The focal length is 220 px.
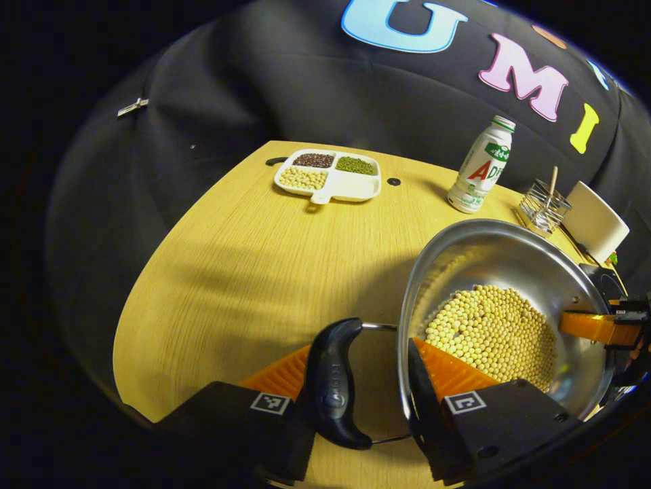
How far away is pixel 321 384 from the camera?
7.4 centimetres

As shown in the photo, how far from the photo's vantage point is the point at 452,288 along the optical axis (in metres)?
0.186

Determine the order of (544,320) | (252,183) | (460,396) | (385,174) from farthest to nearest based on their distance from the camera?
(385,174), (252,183), (544,320), (460,396)

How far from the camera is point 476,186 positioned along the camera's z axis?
0.273 metres

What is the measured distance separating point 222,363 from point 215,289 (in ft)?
0.245

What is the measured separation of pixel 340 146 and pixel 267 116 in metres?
0.207

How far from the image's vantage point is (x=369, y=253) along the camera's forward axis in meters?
0.227

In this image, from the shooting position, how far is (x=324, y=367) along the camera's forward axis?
83 mm

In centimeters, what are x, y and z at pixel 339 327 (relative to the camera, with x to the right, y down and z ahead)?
(0.6, 4.9, 10.7)

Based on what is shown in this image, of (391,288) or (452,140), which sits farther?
(452,140)

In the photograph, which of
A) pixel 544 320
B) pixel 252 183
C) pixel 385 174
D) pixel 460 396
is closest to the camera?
pixel 460 396

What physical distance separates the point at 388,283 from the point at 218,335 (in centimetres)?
16.5

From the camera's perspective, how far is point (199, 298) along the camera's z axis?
0.549 feet

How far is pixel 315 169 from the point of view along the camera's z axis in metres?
0.316

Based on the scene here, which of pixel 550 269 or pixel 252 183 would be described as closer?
pixel 550 269

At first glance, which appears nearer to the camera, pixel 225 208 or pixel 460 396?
pixel 460 396

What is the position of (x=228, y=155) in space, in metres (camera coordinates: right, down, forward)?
(-0.272, -0.265, 0.494)

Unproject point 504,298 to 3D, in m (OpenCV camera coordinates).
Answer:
(0.204, 0.073, 0.181)

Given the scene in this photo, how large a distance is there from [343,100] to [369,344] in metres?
0.530

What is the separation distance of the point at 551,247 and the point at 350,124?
19.41 inches

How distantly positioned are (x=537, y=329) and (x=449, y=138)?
0.532 metres

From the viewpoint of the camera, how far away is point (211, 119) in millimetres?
405

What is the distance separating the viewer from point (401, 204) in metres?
0.309
